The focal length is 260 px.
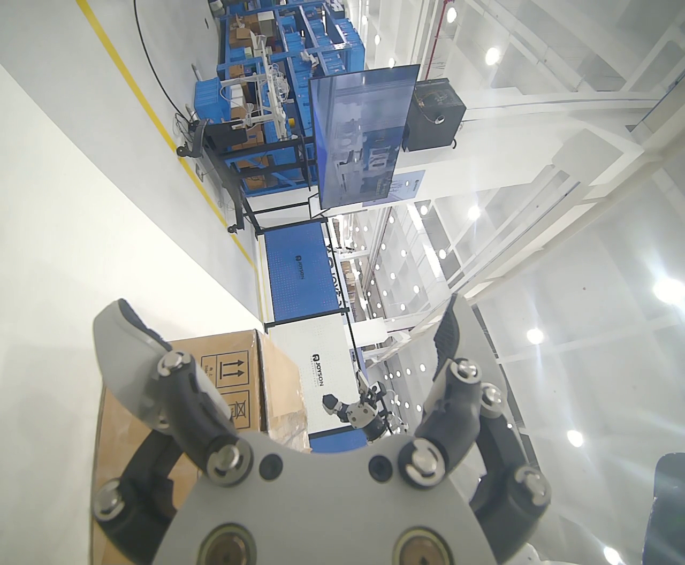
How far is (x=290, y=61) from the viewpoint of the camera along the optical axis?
3.191m

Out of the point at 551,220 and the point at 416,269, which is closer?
the point at 551,220

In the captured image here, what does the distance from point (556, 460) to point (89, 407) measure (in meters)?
5.955

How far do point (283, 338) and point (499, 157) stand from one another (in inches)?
147.86

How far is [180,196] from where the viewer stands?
177.3 centimetres

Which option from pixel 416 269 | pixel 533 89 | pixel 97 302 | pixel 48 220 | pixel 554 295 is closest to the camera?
pixel 48 220

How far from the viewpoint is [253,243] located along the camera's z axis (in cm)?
356.9

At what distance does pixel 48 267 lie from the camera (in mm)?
209

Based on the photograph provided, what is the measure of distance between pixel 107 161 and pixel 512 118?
4233 mm

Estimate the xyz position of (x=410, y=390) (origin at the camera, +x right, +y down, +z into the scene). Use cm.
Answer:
(212.1, 263.6, 646.8)

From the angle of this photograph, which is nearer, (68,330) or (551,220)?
(68,330)

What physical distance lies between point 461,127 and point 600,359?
3.767m

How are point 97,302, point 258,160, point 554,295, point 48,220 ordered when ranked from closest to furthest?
point 48,220
point 97,302
point 258,160
point 554,295

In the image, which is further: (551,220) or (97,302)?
(551,220)

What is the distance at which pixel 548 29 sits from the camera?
2867 millimetres

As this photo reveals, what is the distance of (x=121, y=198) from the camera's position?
1.052ft

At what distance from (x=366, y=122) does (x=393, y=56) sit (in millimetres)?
3499

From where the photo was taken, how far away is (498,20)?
3267 millimetres

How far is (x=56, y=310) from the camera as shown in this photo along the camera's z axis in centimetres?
21.0

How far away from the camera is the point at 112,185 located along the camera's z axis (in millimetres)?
306

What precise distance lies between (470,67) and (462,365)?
5523mm

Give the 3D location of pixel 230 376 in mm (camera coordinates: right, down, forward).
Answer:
(-98, 91, 260)

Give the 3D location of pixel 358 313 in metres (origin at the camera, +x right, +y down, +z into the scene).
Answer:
(0.739, 0.612, 6.054)
